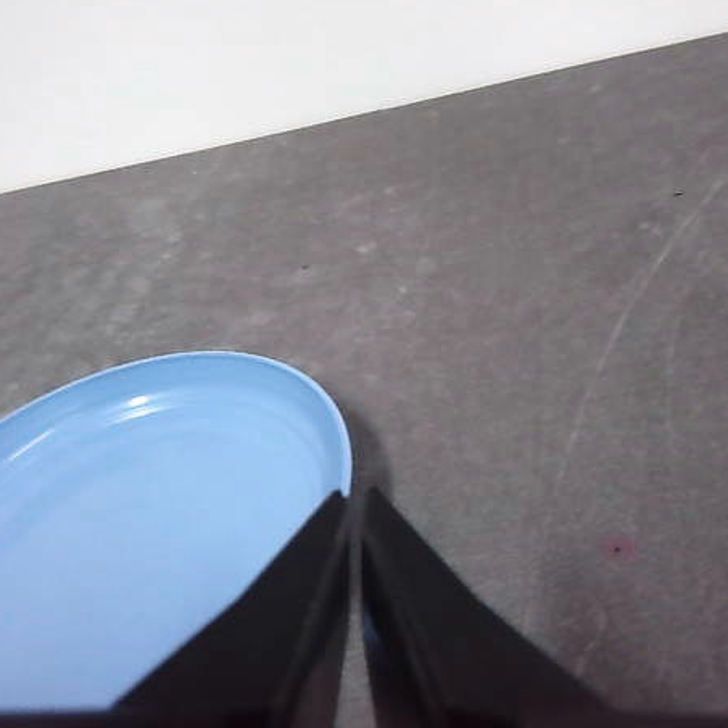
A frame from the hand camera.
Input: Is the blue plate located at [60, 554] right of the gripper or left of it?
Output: Left
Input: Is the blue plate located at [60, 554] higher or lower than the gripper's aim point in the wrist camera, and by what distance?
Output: 119 millimeters down
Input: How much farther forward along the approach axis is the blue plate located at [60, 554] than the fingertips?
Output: 143 millimeters
